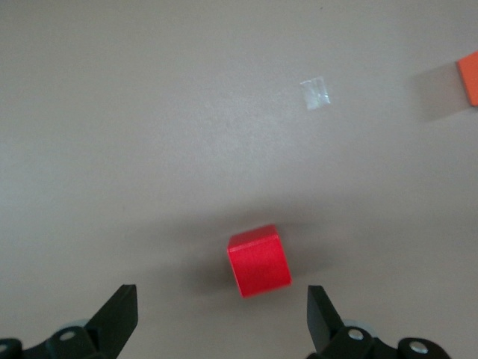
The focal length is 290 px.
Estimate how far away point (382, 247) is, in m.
0.306
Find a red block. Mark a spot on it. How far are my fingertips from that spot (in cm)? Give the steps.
Where the fingertips would meet: pixel (223, 292), depth ~ 16.4 cm
Red block: pixel (255, 250), depth ~ 26.0 cm
Ahead = object depth - fingertip depth = 26.0 - 16.4 = 9.6 cm
Right of the fingertips ~ 2.3 cm
Down from the fingertips ~ -0.1 cm
Total distance = sqrt(ahead**2 + right**2 + down**2) = sqrt(9.6**2 + 2.3**2 + (-0.1)**2) = 9.9 cm
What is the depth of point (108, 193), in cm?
30.9
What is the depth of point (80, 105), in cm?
30.4
